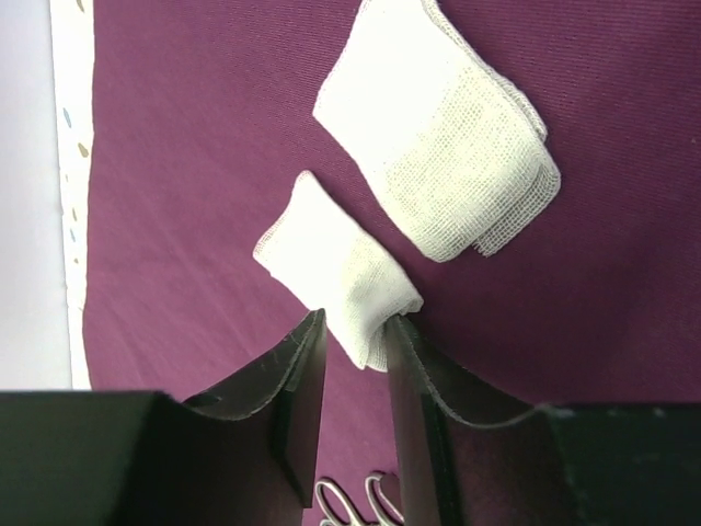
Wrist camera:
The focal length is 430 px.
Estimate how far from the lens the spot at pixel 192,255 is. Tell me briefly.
About 9.1 inches from the camera.
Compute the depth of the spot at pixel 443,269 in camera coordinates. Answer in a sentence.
Its depth is about 5.0 inches.
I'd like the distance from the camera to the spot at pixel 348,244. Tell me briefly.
Looks like 5.8 inches.
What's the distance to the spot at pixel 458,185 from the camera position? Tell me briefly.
Maybe 4.5 inches.
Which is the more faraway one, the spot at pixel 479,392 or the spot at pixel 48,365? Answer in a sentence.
The spot at pixel 48,365 is further away.
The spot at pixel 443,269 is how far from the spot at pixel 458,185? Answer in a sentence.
I'd say 1.0 inches.
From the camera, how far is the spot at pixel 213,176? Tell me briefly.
Somewhere near 7.6 inches.
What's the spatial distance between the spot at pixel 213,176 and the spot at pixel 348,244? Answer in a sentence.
I'd say 3.3 inches.
